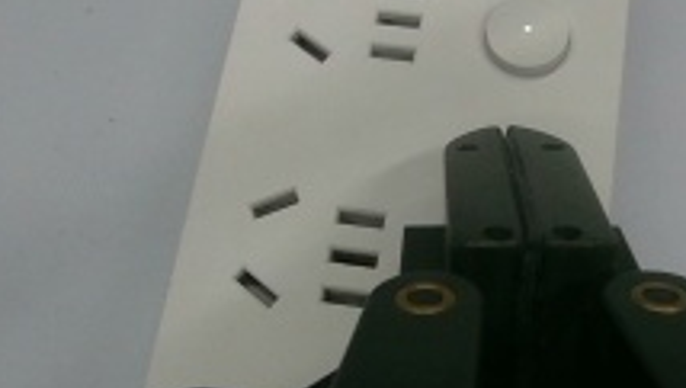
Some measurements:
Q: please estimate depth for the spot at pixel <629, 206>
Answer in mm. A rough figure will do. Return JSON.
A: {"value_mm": 137}
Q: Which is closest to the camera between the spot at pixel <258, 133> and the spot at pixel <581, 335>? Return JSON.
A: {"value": "spot at pixel <581, 335>"}
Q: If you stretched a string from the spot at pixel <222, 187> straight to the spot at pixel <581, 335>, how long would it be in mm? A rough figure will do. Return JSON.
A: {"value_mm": 65}
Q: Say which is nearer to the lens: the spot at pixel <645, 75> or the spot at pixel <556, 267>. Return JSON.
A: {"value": "spot at pixel <556, 267>"}
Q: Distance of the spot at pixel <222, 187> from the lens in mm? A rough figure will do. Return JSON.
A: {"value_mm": 119}
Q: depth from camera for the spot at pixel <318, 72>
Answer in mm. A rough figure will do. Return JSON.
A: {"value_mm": 123}
